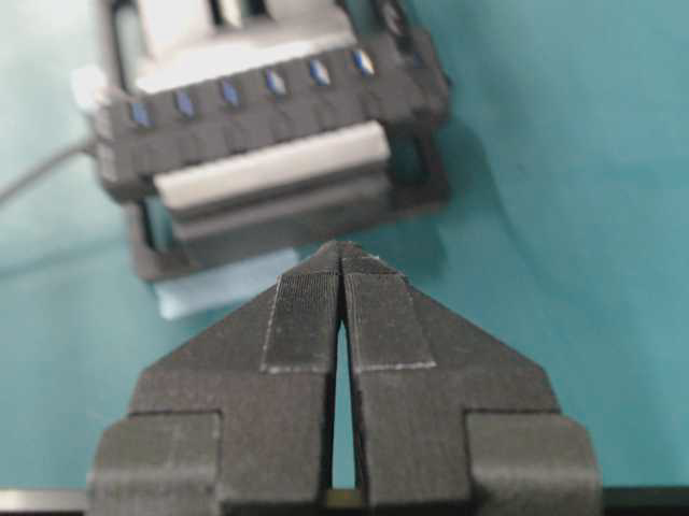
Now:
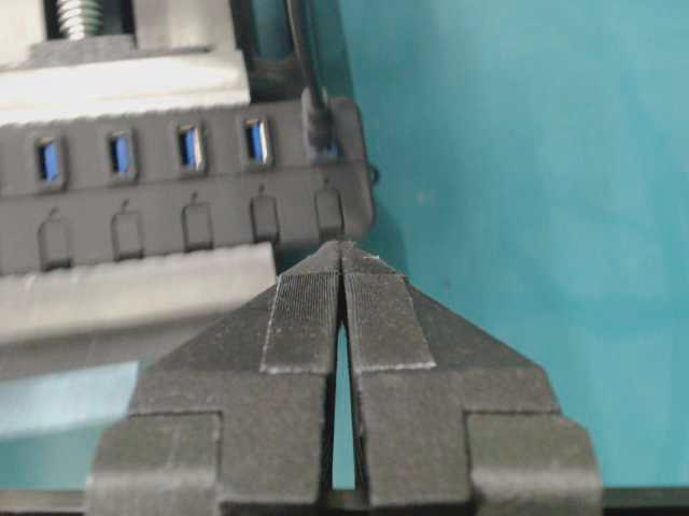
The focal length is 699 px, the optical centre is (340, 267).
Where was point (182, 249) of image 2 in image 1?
[319, 133]
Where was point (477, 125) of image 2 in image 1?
[525, 59]
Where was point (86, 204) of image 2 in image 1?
[254, 114]
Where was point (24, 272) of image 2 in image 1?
[219, 159]
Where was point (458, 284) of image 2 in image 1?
[528, 172]
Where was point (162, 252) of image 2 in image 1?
[306, 136]
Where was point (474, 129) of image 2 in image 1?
[523, 63]
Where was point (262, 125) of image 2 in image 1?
[364, 51]
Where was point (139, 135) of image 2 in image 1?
[283, 69]
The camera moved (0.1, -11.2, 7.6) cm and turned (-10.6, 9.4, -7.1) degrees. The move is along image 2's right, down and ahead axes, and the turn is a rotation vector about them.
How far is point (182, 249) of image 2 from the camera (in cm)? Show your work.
Match in image 1: (319, 133)
Lens distortion: small
Without the rotation = (319, 133) rotated by (10.6, -9.4, 7.1) degrees = (225, -20)
Parallax in y = -20 - 249 = -269 px
Pixels from centre = -20 - 267 = -287 px
Depth = (focal length * move down - pixels from centre * move ahead) / parallax = (699 * (-11.2) - (-287) * 7.6) / (-269) = (-7828.8 - (-2181.2)) / (-269) = -5647.6 / (-269) = 21.0 cm
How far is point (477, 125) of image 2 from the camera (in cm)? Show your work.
Match in image 1: (525, 59)
Lens distortion: small
Without the rotation = (525, 59) rotated by (10.6, -9.4, 7.1) degrees = (448, -63)
Parallax in y = -63 - 125 = -188 px
Pixels from centre = -63 - 267 = -330 px
Depth = (focal length * move down - pixels from centre * move ahead) / parallax = (699 * (-11.2) - (-330) * 7.6) / (-188) = (-7828.8 - (-2508)) / (-188) = -5320.8 / (-188) = 28.3 cm
